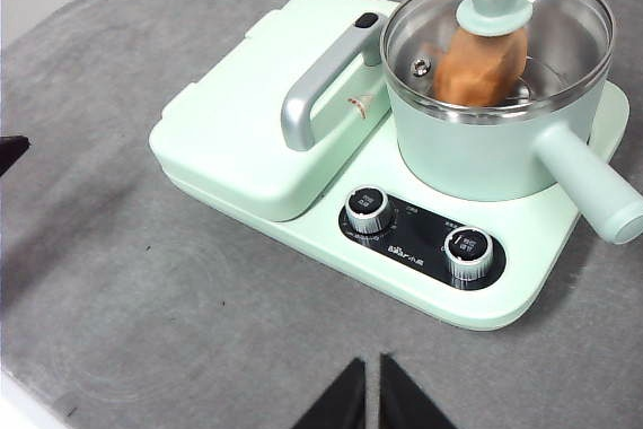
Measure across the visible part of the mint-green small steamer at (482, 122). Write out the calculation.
Real size ~ 14.2 cm
Endpoints: (398, 139), (599, 99)
Apparent size = sqrt((599 - 398)**2 + (139 - 99)**2) = 205 px
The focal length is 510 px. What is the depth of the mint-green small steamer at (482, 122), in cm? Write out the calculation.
Depth = focal length * real size / apparent size = 510 * 14.2 / 205 = 35.3 cm
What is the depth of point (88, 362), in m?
0.434
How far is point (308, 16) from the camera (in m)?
0.506
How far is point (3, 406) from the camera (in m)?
0.425
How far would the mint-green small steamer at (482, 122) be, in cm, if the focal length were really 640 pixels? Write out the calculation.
Depth = focal length * real size / apparent size = 640 * 14.2 / 205 = 44.3 cm
